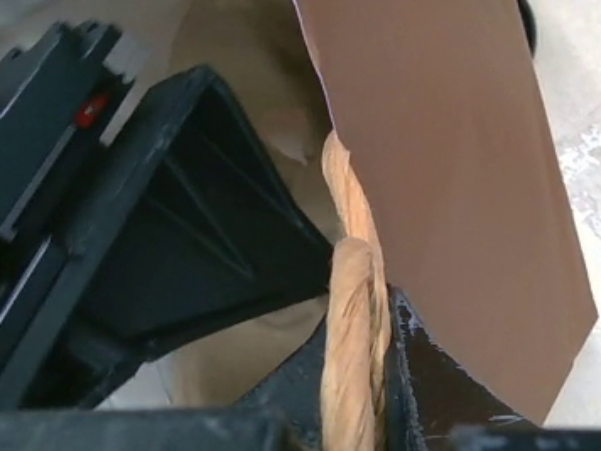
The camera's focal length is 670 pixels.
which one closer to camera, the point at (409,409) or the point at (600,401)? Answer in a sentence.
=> Between the point at (409,409) and the point at (600,401), the lens is nearest to the point at (409,409).
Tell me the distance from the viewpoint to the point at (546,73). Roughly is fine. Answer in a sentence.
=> The distance between the lens and the point at (546,73) is 41 centimeters.
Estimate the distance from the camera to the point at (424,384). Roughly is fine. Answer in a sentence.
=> The point at (424,384) is at a depth of 9 centimeters.
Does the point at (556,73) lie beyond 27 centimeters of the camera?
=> yes
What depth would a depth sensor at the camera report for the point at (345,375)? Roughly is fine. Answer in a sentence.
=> The depth of the point at (345,375) is 9 centimeters.
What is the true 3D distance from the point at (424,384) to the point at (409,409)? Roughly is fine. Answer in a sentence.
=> The vector from the point at (424,384) to the point at (409,409) has a length of 1 centimeter.
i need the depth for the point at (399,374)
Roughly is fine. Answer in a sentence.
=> The camera depth at the point at (399,374) is 9 centimeters.
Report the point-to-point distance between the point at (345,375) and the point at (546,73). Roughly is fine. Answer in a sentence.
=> The real-world distance between the point at (345,375) and the point at (546,73) is approximately 37 centimeters.
